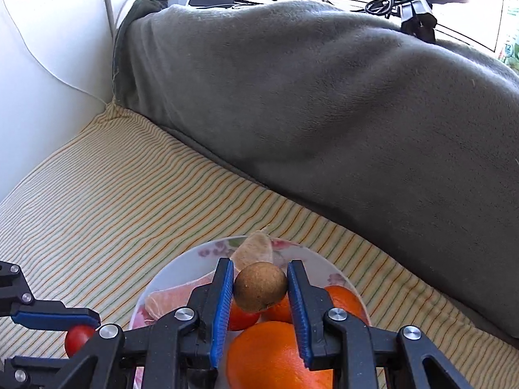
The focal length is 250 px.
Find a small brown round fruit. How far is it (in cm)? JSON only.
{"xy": [261, 285], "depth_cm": 10.8}
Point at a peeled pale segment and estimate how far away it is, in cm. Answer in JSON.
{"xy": [256, 248], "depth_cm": 19.2}
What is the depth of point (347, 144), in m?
0.180
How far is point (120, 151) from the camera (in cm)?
35.1
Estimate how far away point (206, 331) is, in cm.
7.1
